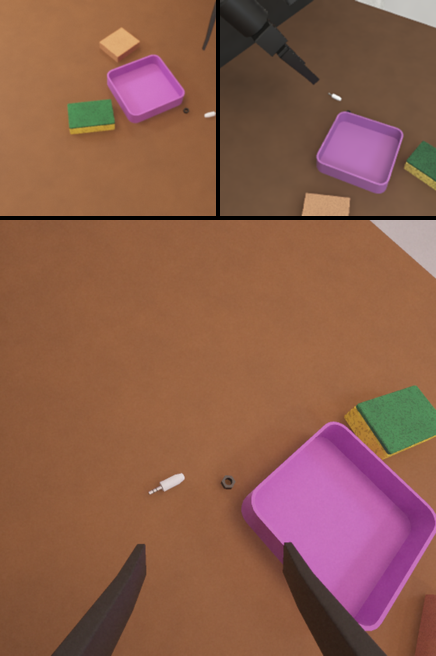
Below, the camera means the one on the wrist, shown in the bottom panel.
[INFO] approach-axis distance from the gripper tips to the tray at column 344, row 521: 155mm.
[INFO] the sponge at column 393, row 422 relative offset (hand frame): Right by 218mm, then up by 53mm, then forward by 206mm.
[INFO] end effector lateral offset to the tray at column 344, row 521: Right by 141mm.
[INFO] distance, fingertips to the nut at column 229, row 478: 160mm.
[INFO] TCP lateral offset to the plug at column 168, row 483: Left by 43mm.
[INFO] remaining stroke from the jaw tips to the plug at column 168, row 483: 139mm.
